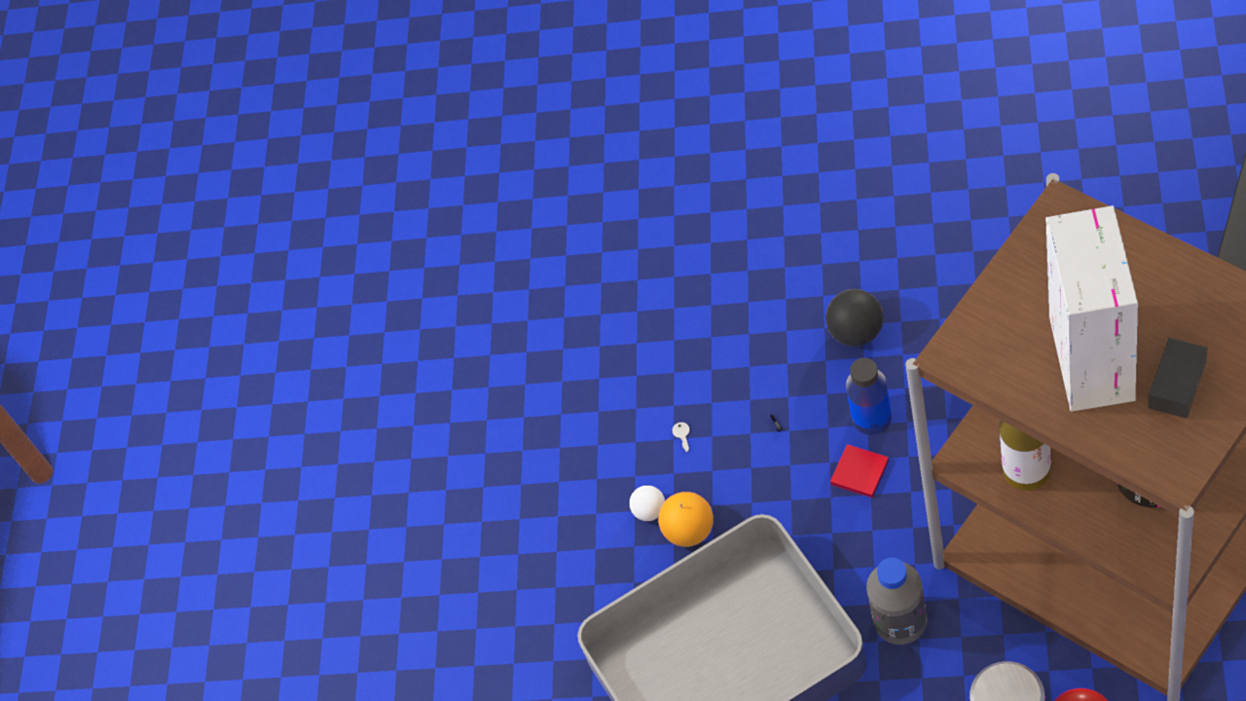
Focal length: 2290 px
Need the farther of pixel x=229, y=244 and pixel x=735, y=603 from the camera.
Answer:
Pixel x=229, y=244
400 cm — is the bin at pixel x=727, y=627 closer than that to the camera? Return a boolean.
Answer:
True
From the camera, how far is the box at pixel x=1177, y=378?
Answer:
205 cm
Check: pixel x=1204, y=181 nearer than 600 cm to camera? Return a boolean.
Answer:
True
The bottle at pixel x=868, y=397 is how far from the camera?
Answer:
253 cm
